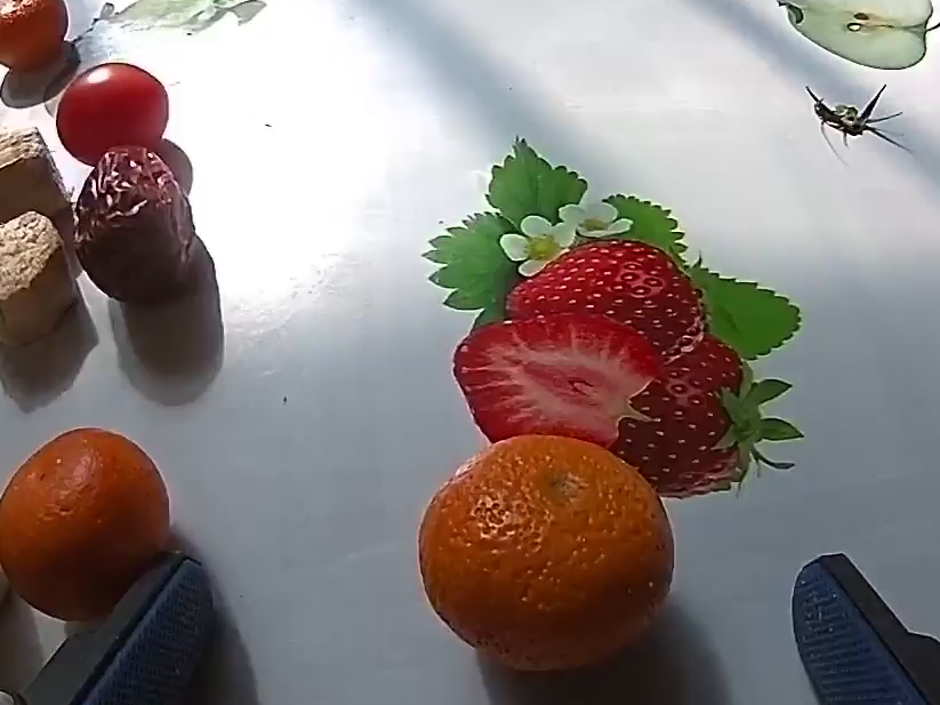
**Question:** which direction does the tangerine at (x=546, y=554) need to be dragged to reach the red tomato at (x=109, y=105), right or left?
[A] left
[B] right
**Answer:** [A] left

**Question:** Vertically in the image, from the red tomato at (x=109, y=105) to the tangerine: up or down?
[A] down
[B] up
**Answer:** [A] down

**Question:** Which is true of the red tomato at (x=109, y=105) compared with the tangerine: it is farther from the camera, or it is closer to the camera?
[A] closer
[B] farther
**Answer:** [B] farther

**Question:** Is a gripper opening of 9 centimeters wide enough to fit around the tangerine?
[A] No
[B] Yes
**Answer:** [B] Yes

